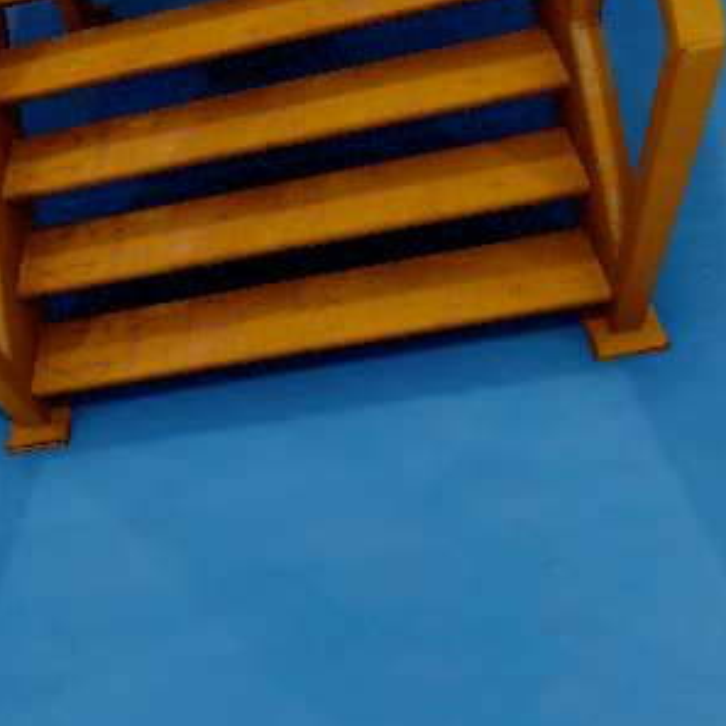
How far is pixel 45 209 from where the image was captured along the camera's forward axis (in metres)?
3.43

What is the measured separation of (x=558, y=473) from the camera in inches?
101

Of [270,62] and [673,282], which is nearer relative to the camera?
[673,282]

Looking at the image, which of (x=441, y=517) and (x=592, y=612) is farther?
(x=441, y=517)

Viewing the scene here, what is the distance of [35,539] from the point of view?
2.63 meters

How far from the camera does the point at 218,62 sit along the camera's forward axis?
3.80 meters

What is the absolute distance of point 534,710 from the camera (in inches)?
88.9

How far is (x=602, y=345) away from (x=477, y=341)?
1.32ft

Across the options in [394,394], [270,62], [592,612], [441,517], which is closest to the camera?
[592,612]

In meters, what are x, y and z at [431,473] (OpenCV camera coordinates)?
(0.20, 0.34, 2.61)

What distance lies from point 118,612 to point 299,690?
0.62 m

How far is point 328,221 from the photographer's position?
2.67m

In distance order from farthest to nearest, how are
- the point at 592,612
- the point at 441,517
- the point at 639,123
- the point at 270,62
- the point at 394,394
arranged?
the point at 270,62 > the point at 639,123 > the point at 394,394 > the point at 441,517 > the point at 592,612

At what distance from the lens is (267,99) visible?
8.95 ft

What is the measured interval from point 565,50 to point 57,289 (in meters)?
1.92

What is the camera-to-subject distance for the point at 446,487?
258 centimetres

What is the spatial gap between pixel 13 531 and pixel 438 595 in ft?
4.74

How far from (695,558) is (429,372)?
948mm

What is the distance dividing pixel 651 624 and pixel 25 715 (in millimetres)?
1824

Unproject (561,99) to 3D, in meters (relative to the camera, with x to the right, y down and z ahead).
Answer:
(0.67, -0.93, 2.74)

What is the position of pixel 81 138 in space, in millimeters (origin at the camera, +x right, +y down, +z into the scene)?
(-1055, -845, 2749)

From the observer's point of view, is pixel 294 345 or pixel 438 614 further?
pixel 294 345

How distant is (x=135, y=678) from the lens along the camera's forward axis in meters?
2.38
